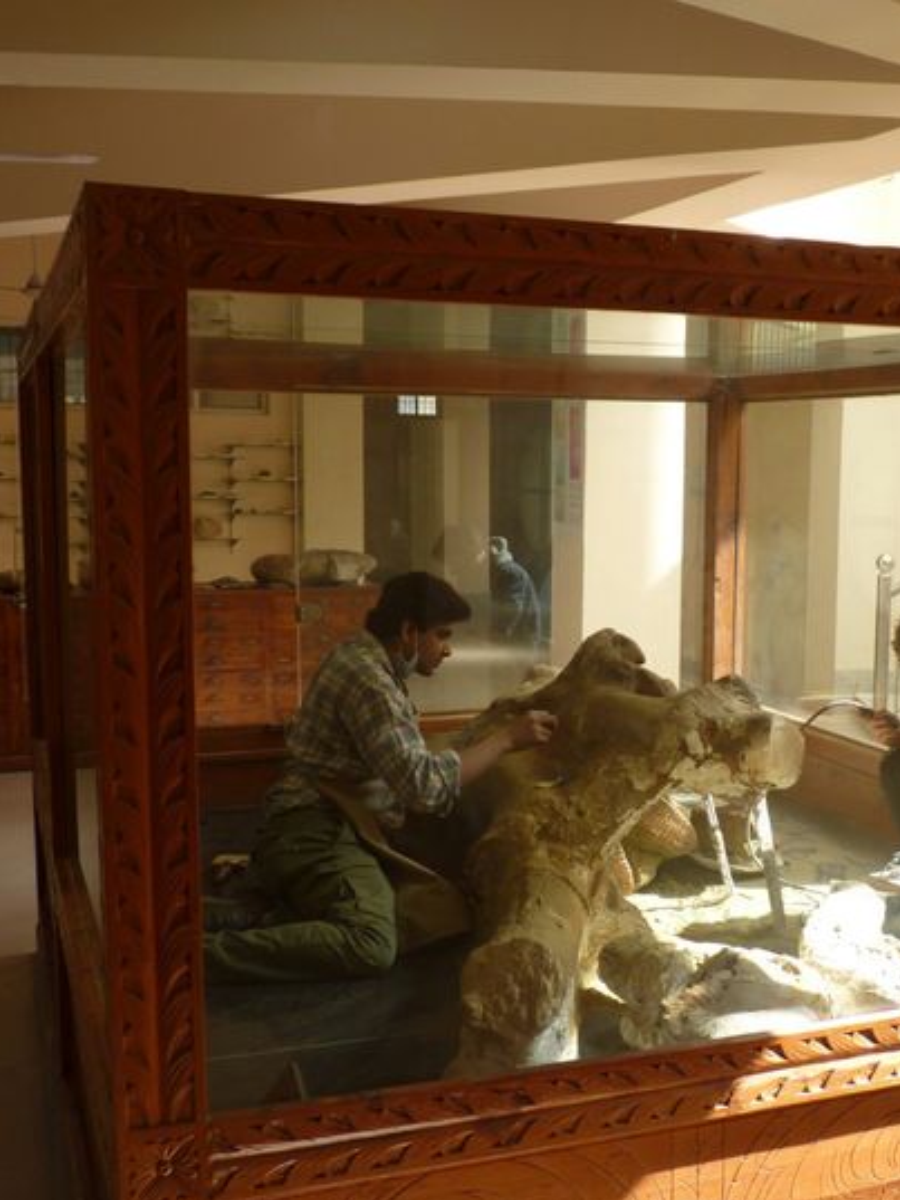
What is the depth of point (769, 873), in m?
2.942
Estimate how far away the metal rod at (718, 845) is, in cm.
297.3
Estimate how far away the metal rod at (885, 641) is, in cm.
306.4
